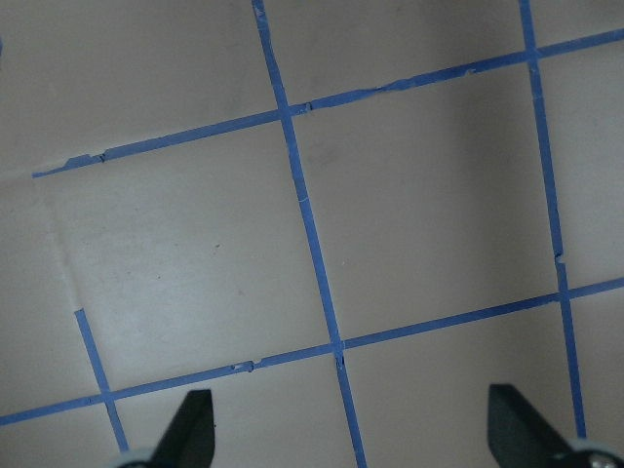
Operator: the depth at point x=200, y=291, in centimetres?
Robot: 45.9 cm
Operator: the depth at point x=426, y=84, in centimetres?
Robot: 42.7 cm
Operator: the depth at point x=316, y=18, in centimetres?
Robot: 41.6 cm
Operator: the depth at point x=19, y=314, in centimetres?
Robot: 46.1 cm
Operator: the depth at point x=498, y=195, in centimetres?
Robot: 44.6 cm
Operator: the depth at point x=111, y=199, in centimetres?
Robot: 44.3 cm
